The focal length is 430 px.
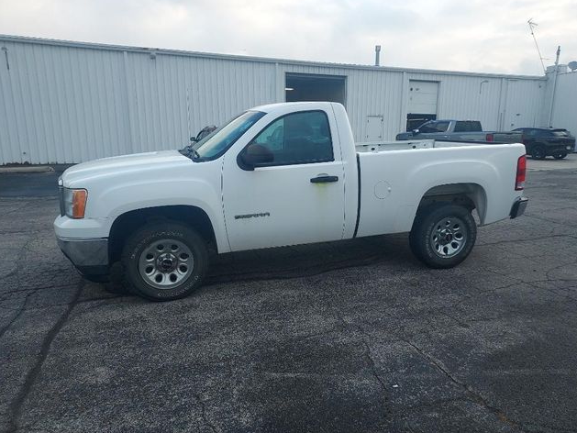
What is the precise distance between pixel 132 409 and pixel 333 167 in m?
3.04

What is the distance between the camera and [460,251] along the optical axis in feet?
18.0

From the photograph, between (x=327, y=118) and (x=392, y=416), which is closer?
(x=392, y=416)

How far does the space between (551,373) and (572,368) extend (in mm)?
215

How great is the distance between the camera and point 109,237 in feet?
13.8

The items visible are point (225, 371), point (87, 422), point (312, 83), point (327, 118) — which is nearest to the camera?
point (87, 422)

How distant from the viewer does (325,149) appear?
4.78 metres

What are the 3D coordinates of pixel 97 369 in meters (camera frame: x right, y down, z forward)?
(-1.45, 1.16, 3.27)

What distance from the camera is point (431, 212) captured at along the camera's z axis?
5338 millimetres

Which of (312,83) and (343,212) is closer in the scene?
(343,212)

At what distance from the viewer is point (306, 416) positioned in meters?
2.70

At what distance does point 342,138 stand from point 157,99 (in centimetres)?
1475

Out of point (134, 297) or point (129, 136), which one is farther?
point (129, 136)

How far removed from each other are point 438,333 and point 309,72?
1862cm

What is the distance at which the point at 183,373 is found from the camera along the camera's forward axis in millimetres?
3195

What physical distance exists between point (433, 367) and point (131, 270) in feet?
9.64

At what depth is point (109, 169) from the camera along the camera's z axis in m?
4.35

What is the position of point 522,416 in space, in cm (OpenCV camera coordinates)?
(147, 125, 270)

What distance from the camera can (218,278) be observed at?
17.1 feet

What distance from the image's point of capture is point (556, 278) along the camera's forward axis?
17.0ft

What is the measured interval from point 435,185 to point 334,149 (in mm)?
1369

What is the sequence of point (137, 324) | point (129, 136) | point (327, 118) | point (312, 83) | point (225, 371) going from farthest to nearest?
point (312, 83) > point (129, 136) > point (327, 118) > point (137, 324) > point (225, 371)

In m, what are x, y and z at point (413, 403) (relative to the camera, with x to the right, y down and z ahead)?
(0.82, 1.23, 2.83)
